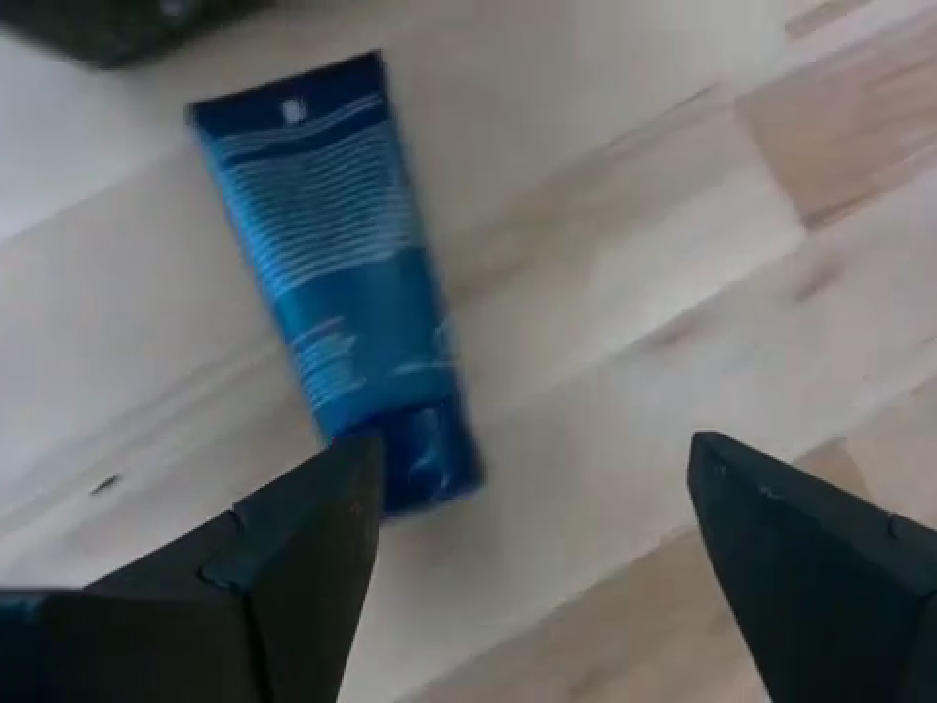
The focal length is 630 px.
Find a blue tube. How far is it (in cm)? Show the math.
Position in the image: (336, 274)
Endpoints: (283, 79), (410, 508)
Apparent span = √((410 − 283)² + (508 − 79)²) = 447 px
Actual span ≈ 9.6 cm
Distance = focal length × actual span / apparent span = 630 × 9.6 / 447 = 13.5 cm
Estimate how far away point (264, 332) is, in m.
0.148
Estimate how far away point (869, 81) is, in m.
0.158
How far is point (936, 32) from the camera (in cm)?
15.9
